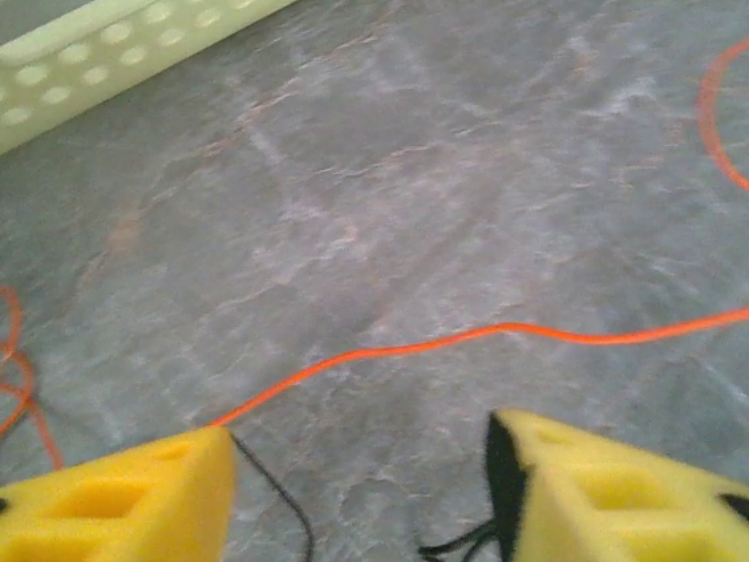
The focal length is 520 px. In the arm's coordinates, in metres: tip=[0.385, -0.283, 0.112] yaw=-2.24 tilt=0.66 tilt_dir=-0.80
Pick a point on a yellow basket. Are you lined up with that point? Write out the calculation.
Yellow basket: at (3, 93)
Where the gripper would land if lowered straight down: (334, 394)
Offset right in the image ≈ -0.107 m
Offset up in the image ≈ 0.095 m
Image right, in the arm's axes = (cos(yaw), sin(yaw)) = (cos(-2.24), sin(-2.24)) = (-0.620, -0.784)
Image up, in the arm's axes = (-sin(yaw), cos(yaw)) = (0.784, -0.620)
Move = offset right × image right + offset up × image up = -0.107 × (-0.620, -0.784) + 0.095 × (0.784, -0.620) = (0.141, 0.025) m
Target = tip + move = (0.385, -0.283) + (0.141, 0.025) = (0.526, -0.258) m
Distance to move = √(0.141² + 0.025²) = 0.143 m
Lined up (within 0.02 m)? 0.143 ≥ 0.02, so no
